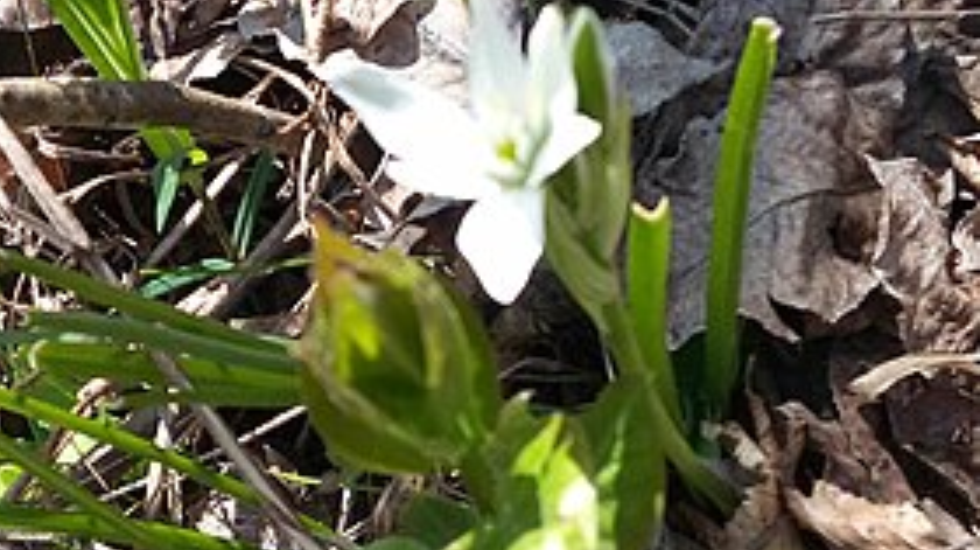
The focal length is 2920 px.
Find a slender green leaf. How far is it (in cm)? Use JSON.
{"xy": [733, 215], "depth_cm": 27.8}
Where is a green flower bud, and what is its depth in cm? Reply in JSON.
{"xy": [593, 176], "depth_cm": 24.2}
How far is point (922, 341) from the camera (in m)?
0.30
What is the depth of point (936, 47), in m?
0.33
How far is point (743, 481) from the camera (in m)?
0.29
